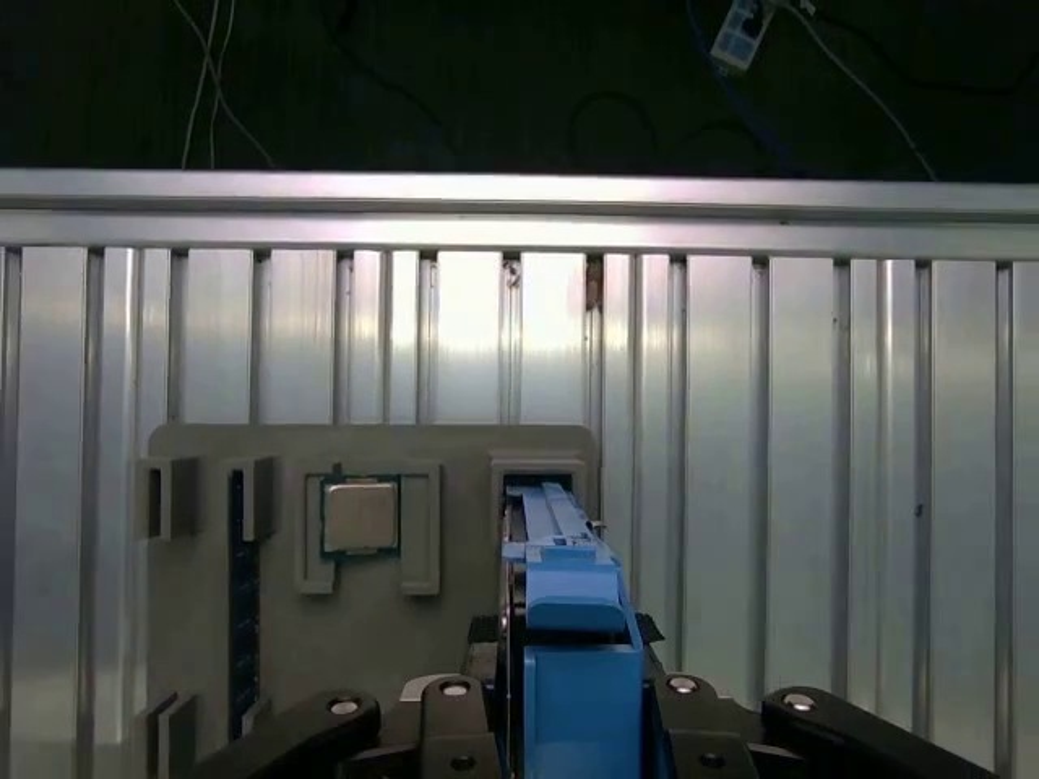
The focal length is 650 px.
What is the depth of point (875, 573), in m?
0.31
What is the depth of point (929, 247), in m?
0.31
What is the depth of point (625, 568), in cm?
30.8
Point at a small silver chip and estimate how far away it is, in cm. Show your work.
Location: (359, 507)
Opposite edges: (323, 516), (396, 516)
Size in the image = 396 − 323 = 73 px
Actual size ≈ 3.2 cm
Distance = focal length × actual size ÷ size in the image = 650 × 3.2 ÷ 73 = 28.5 cm
